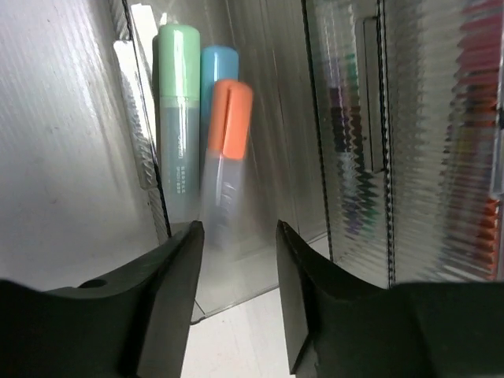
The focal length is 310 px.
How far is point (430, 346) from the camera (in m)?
0.030
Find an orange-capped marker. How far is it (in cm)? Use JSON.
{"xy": [233, 96], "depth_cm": 17.0}
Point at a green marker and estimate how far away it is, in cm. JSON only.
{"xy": [179, 39], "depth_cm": 17.2}
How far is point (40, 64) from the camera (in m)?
0.165
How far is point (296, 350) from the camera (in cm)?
8.8
